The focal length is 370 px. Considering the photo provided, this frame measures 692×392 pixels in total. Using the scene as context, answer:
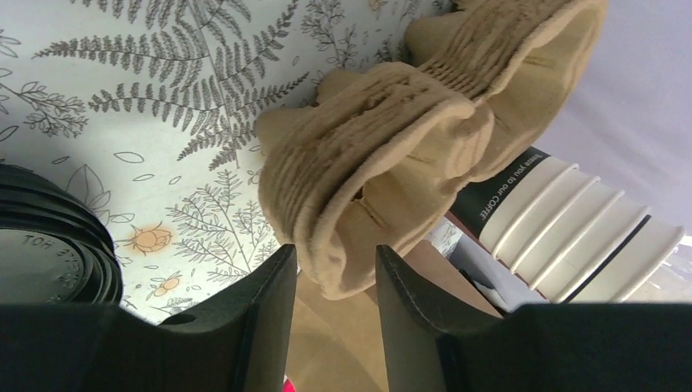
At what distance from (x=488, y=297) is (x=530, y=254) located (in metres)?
0.470

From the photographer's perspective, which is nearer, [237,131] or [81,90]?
[81,90]

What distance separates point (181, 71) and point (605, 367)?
163 millimetres

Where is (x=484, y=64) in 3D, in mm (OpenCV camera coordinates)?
(67, -64, 179)

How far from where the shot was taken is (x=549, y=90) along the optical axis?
0.803ft

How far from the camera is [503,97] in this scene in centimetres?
25.4

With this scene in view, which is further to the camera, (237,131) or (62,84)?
(237,131)

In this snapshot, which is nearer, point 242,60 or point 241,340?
point 241,340

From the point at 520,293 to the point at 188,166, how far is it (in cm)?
63.0

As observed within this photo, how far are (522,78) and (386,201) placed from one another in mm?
129

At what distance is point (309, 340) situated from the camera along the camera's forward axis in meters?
0.311

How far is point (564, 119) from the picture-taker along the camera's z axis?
44.0cm

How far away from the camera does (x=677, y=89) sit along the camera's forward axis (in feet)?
1.168

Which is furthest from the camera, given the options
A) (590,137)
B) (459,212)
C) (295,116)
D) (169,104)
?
(590,137)

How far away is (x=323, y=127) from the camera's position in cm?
15.0

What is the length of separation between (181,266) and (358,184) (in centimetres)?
14.2

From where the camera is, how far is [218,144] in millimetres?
184

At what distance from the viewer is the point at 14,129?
0.124 m

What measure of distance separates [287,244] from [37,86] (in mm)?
100

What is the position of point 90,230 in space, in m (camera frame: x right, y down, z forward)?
(-0.093, 0.012, 0.132)

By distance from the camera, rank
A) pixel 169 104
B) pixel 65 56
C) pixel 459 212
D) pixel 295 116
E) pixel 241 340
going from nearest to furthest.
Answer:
pixel 241 340 → pixel 65 56 → pixel 169 104 → pixel 295 116 → pixel 459 212

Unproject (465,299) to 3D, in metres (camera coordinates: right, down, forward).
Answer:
(0.141, 0.122, 0.431)

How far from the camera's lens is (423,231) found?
0.721 feet
